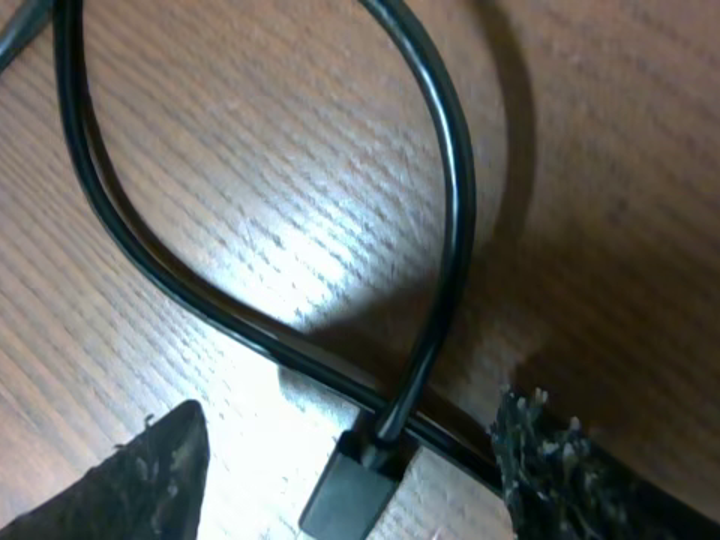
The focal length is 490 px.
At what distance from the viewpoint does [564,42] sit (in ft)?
0.256

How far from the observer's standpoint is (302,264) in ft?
0.331

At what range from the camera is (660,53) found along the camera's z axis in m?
0.075

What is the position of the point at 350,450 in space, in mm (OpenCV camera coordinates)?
(-2, 38, 103)

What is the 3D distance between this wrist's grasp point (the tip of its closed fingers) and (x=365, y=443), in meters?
0.008

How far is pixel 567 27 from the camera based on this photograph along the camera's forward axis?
0.255 feet

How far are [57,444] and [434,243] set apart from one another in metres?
0.125

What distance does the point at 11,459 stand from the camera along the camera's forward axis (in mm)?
146

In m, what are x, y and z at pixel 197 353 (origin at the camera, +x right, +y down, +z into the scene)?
(-0.039, 0.020, 0.115)

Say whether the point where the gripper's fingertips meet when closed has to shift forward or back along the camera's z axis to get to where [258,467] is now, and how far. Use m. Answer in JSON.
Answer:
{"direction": "forward", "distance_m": 0.021}

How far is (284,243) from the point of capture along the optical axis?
3.98 inches

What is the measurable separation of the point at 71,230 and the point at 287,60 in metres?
0.071

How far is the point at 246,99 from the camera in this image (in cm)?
9.7

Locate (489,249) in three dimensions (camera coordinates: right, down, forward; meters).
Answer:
(0.023, -0.004, 0.088)

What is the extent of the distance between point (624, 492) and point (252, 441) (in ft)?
0.260

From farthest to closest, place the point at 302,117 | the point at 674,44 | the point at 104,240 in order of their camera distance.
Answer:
the point at 104,240, the point at 302,117, the point at 674,44

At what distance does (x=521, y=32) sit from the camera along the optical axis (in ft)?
0.262

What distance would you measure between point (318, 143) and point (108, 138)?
5.3 centimetres

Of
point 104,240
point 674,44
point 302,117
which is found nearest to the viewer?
point 674,44

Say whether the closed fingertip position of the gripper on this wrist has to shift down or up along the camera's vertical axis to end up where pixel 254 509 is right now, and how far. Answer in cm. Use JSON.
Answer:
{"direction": "down", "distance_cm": 2.5}

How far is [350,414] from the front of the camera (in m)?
0.105

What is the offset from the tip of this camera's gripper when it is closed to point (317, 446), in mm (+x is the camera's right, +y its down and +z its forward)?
(-7, 5, 14)

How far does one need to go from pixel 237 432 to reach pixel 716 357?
0.319 ft

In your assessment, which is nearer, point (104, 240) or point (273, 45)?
point (273, 45)

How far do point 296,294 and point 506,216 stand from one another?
1.77 inches

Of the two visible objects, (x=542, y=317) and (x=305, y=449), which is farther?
(x=305, y=449)

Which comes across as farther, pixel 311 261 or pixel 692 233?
pixel 311 261
